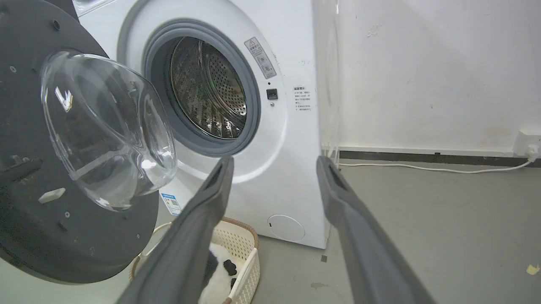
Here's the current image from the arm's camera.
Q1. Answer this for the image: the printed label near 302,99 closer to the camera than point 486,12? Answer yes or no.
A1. yes

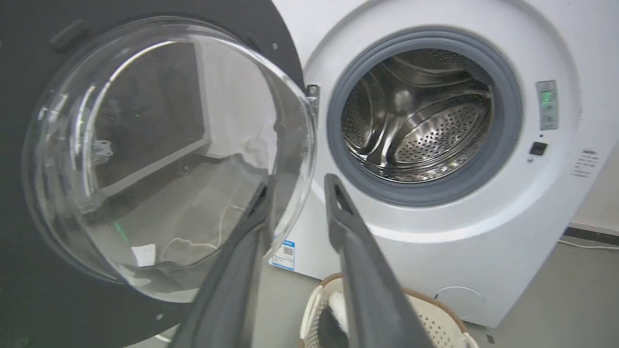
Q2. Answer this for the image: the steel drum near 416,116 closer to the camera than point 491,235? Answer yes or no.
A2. no

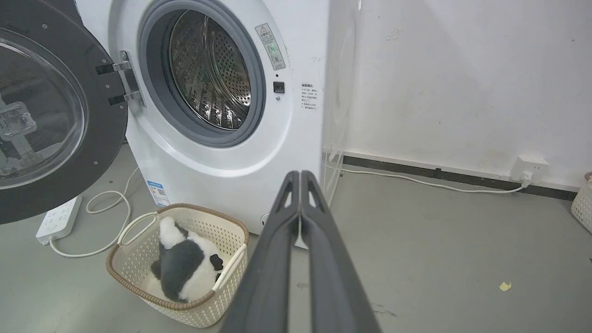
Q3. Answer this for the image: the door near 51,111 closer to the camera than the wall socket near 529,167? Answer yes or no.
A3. yes

